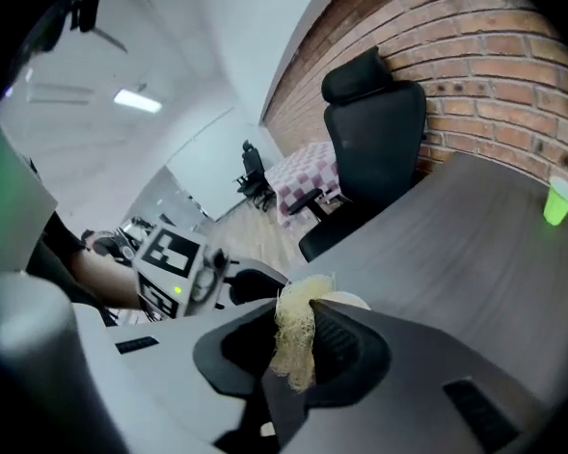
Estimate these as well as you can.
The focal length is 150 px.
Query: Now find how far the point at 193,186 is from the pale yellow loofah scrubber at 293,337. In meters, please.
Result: About 4.639 meters apart.
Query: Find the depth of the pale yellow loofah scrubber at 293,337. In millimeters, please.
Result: 96 millimeters from the camera.
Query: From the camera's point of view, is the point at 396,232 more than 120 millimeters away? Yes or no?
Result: yes
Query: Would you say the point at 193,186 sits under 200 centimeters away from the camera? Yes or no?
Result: no
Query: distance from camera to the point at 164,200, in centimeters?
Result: I'd estimate 375.9 centimeters.
